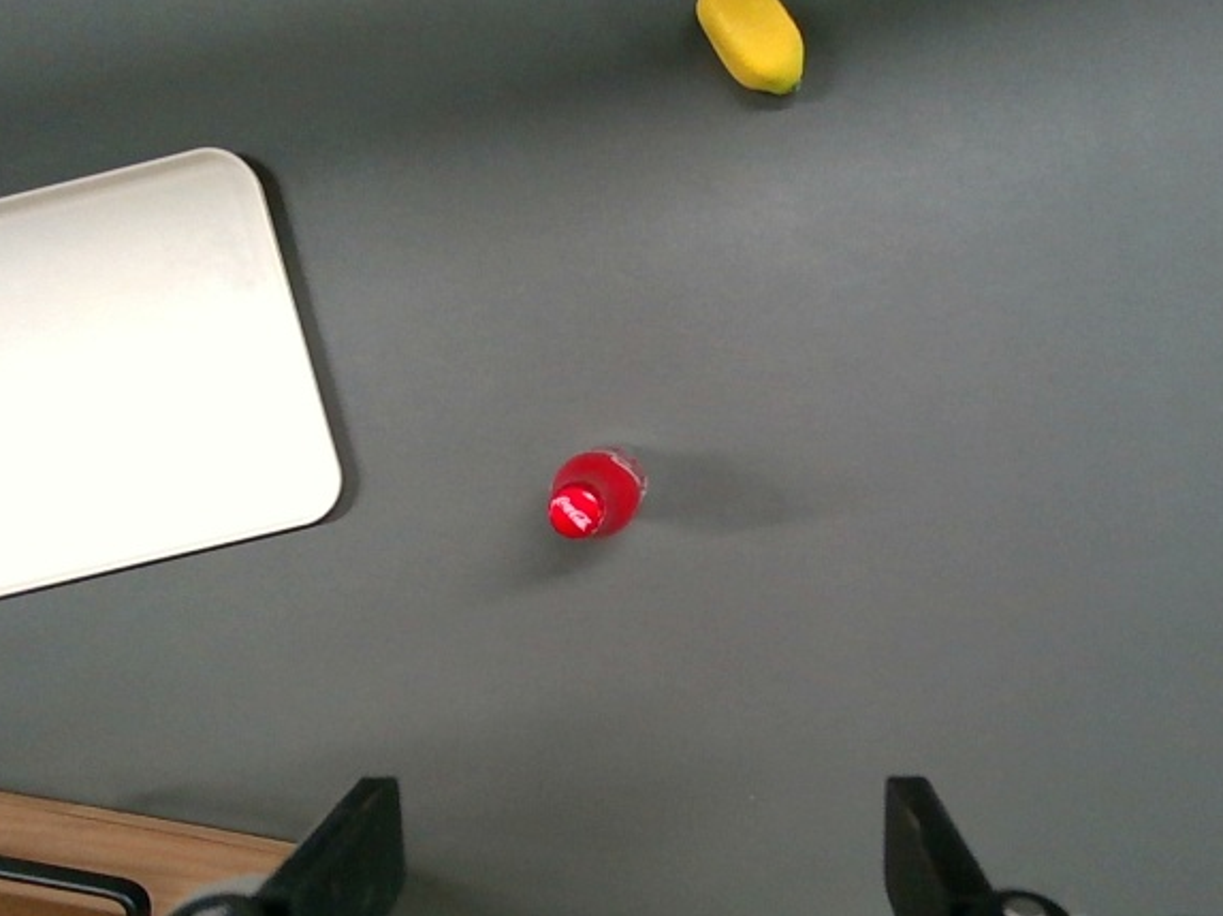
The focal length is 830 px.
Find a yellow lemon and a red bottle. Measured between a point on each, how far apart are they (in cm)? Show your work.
Yellow lemon: at (752, 39), depth ~ 51.3 cm
Red bottle: at (594, 498), depth ~ 46.9 cm
Difference in the image plane ~ 30.4 cm
Depth difference = 51.3 - 46.9 = 4.4 cm
Total distance = sqrt(difference in the image plane**2 + depth difference**2) = sqrt(30.4**2 + 4.4**2) = 30.7 cm
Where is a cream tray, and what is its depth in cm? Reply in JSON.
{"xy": [144, 359], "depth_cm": 58.4}
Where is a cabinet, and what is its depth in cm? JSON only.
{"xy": [197, 876], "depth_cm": 59.1}
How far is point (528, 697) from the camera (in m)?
0.613
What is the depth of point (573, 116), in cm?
56.6
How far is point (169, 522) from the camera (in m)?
0.600
